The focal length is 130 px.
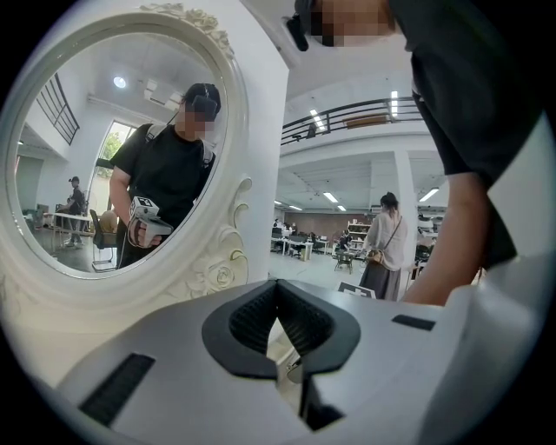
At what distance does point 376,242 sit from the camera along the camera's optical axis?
1.223 meters

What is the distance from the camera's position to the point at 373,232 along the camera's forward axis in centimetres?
127.3

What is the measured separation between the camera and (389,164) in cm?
189.7

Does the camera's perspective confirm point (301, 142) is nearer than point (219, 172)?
No

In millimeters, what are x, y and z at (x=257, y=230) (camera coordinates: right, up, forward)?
(-59, -31, 377)

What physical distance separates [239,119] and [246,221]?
24.9 centimetres

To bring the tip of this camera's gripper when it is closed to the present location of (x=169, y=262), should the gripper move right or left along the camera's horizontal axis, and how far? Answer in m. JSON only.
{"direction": "left", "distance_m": 0.186}

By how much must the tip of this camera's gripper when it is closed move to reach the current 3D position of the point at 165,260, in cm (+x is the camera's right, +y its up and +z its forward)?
(-19.2, -1.3, 6.2)

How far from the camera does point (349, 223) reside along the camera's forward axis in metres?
4.824

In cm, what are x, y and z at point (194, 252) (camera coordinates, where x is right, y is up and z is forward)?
(-15.0, -5.8, 20.9)

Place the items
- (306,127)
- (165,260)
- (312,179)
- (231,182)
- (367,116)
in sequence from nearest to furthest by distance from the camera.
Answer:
(165,260), (231,182), (367,116), (306,127), (312,179)

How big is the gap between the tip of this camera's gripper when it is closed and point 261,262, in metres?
0.314

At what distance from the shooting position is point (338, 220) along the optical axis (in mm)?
5059

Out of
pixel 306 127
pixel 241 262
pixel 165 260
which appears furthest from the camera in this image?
pixel 306 127

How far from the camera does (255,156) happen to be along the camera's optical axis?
1.133ft

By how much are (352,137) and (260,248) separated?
95.18 inches

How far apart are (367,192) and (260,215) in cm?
427.3

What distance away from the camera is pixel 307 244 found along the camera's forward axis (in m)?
4.999

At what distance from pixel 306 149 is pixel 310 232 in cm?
362.1

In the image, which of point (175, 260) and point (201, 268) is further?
point (201, 268)

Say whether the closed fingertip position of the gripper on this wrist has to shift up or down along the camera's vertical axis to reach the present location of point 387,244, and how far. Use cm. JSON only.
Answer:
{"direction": "down", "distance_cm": 20.7}

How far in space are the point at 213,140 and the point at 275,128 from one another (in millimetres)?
298

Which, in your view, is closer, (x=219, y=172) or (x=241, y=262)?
(x=219, y=172)

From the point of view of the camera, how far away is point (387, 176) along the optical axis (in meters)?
2.324

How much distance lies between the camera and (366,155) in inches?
70.61

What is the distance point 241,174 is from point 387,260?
5.225 ft

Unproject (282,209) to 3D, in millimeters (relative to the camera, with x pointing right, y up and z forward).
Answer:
(196, 407, 5111)
